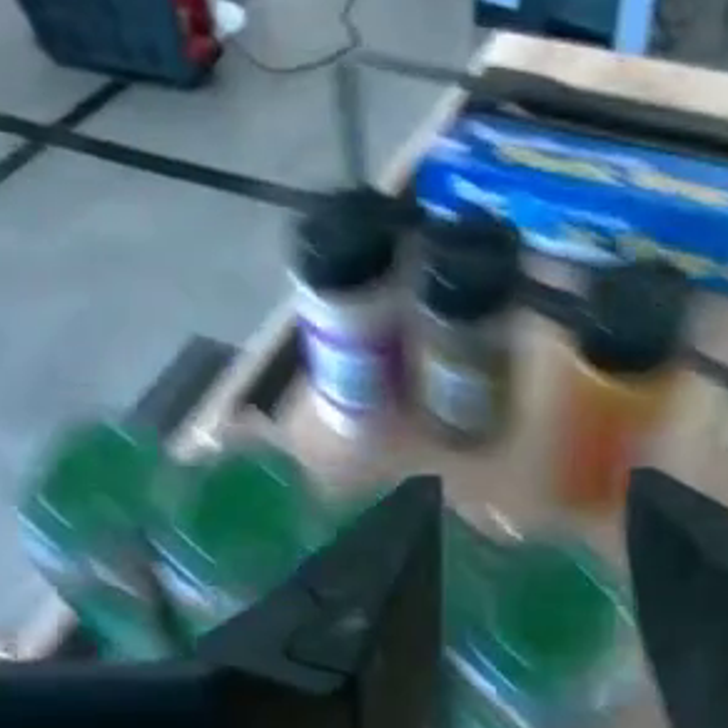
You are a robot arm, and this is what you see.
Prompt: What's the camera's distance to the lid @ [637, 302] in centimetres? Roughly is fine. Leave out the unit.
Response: 28

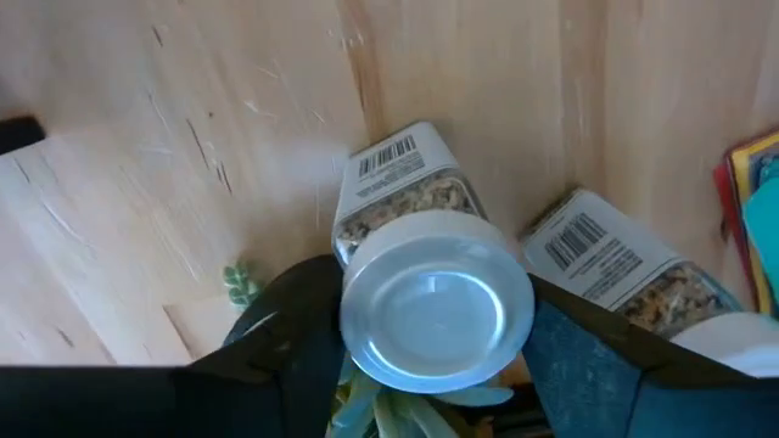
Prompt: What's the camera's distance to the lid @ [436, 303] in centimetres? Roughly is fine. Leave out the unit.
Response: 9

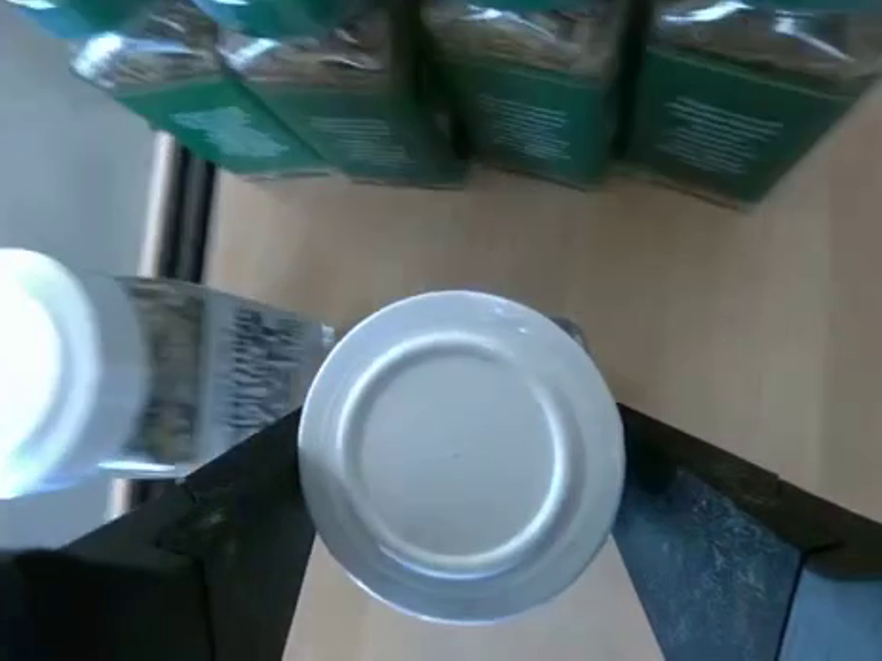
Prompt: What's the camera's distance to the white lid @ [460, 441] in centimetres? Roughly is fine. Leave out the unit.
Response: 8

